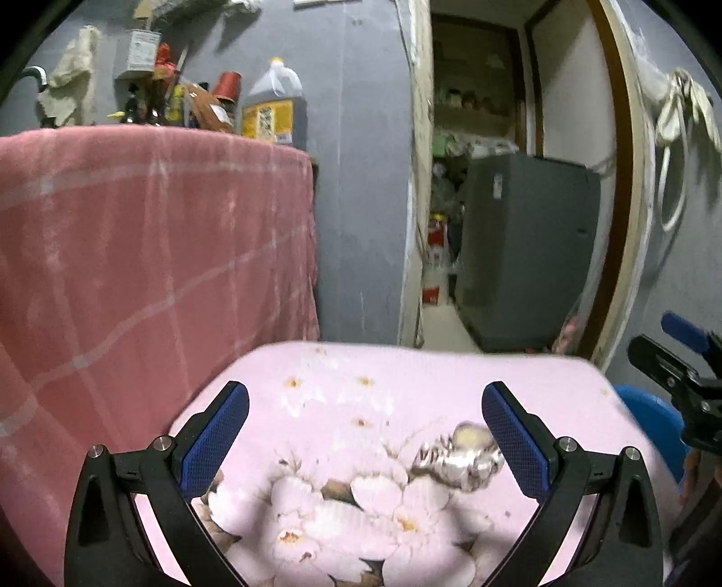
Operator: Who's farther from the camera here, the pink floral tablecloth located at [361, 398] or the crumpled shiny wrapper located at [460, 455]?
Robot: pink floral tablecloth
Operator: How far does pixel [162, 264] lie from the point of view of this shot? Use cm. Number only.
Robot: 17.7
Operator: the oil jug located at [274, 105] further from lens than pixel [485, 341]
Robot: No
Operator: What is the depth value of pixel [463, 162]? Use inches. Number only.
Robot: 51.5
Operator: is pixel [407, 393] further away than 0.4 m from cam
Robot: No
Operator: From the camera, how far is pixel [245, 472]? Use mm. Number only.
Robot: 154
